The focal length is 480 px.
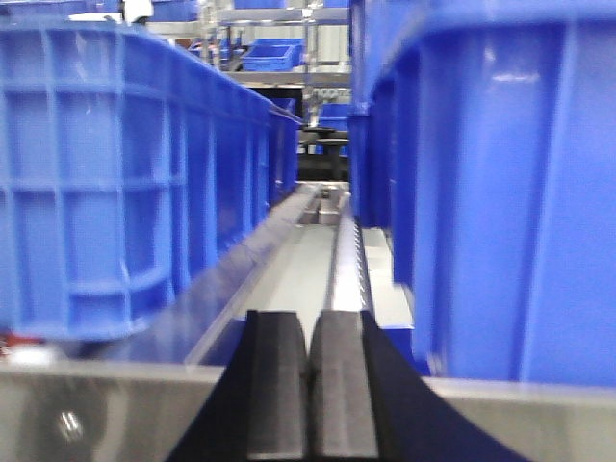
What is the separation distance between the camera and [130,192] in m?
0.259

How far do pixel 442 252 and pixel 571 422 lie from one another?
0.084m

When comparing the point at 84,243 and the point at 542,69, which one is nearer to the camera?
the point at 542,69

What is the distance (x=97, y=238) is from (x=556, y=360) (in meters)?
0.228

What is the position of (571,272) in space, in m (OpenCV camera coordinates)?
(0.106, 0.022, 0.190)

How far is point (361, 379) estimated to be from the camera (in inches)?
3.61

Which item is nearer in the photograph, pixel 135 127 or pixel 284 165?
pixel 135 127

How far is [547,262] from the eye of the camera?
190 millimetres

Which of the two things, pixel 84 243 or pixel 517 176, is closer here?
pixel 517 176

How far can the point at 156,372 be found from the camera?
222 mm

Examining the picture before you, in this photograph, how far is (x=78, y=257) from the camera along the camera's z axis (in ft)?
0.847

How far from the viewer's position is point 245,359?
9.5cm

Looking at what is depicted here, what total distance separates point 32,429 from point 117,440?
0.036 metres

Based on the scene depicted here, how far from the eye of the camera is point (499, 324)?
0.658 ft

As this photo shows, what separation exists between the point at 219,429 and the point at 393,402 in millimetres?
28

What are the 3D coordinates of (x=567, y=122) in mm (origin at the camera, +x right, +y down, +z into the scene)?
(98, -35, 178)

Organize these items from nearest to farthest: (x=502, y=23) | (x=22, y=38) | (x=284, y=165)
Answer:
1. (x=502, y=23)
2. (x=22, y=38)
3. (x=284, y=165)

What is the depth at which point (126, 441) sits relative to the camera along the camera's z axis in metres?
0.209

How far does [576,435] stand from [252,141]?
42.6 centimetres

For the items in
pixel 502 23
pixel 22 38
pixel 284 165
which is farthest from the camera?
pixel 284 165

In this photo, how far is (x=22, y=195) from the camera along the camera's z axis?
0.250 m

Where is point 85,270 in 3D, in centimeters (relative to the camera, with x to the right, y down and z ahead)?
(-11.8, 2.9, 25.9)

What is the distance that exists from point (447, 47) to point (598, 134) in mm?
66
